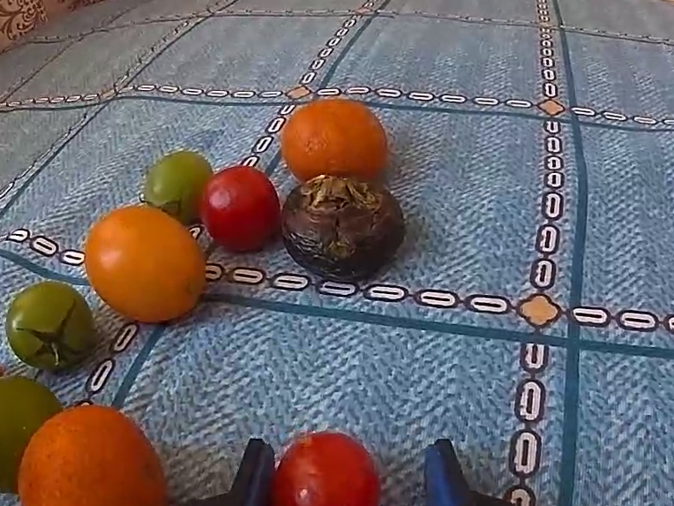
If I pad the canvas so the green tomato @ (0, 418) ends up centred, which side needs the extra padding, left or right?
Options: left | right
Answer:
left
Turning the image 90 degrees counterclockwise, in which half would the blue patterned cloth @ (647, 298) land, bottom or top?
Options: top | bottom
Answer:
top
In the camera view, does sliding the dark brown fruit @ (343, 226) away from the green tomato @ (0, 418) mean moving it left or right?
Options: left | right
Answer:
right
